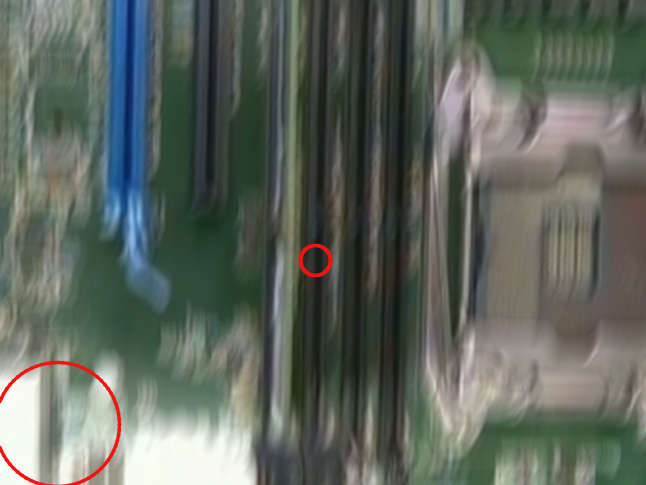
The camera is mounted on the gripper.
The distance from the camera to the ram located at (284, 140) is 20 cm.
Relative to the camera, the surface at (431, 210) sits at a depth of 20 cm.
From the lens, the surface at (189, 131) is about 20 cm away.
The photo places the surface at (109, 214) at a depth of 19 cm.
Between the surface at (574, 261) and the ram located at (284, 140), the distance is 8 cm.
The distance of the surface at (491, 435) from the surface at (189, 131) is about 11 cm.
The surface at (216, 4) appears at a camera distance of 20 cm.
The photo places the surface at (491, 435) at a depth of 21 cm.
